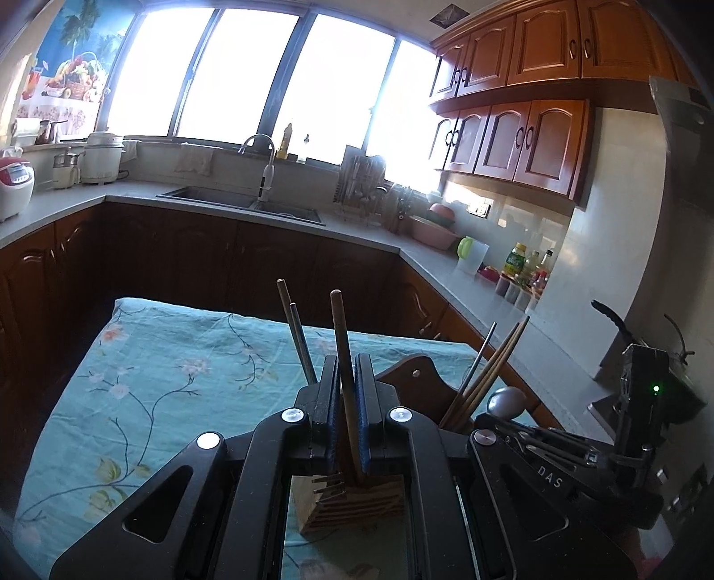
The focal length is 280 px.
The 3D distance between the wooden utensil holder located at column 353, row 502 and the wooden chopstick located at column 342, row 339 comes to 12.9 cm.
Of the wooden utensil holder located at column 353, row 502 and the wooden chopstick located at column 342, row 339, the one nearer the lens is the wooden chopstick.
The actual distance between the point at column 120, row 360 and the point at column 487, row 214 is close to 169.4 cm.
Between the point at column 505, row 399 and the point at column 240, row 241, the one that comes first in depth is the point at column 505, row 399.
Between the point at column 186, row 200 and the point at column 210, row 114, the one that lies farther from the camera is the point at column 210, row 114.
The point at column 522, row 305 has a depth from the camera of 89.3 cm.
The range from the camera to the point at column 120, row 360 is 28.4 cm.
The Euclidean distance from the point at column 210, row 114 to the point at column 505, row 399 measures 199.2 cm.
